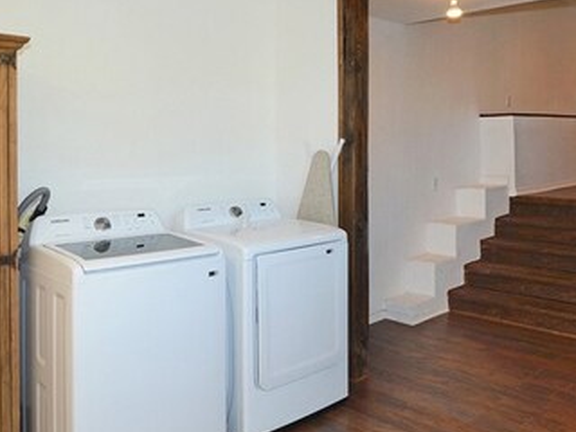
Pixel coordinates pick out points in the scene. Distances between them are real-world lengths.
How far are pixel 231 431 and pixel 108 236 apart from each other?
1.06 metres

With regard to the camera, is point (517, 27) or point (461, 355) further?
point (517, 27)

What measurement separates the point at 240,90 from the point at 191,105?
36 centimetres

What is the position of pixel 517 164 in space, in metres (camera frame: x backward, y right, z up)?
(-5.22, 2.11, 0.47)

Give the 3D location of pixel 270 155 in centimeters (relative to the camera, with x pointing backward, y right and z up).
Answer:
(-382, -10, 40)

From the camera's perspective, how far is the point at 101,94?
3.05 metres

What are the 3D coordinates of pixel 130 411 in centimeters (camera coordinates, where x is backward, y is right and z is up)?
(-242, -59, -74)

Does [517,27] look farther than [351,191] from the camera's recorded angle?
Yes

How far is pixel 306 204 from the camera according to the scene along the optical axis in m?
3.45

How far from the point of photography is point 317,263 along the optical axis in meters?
2.96

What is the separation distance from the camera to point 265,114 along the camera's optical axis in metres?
3.76

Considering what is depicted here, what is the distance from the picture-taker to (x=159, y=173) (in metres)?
3.32

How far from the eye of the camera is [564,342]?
3.94 meters

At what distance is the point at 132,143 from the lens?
126 inches

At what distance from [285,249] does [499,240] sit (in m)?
2.76

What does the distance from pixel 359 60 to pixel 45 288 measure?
2.00m

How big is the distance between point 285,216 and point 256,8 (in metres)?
1.32

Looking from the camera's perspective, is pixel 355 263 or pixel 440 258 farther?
pixel 440 258

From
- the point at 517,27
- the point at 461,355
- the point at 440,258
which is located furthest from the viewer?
the point at 517,27

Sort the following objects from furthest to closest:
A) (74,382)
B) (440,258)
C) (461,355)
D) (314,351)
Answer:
(440,258) → (461,355) → (314,351) → (74,382)

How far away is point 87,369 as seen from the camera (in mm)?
2309

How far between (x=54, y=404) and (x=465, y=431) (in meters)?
1.79

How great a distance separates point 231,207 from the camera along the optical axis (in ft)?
10.9
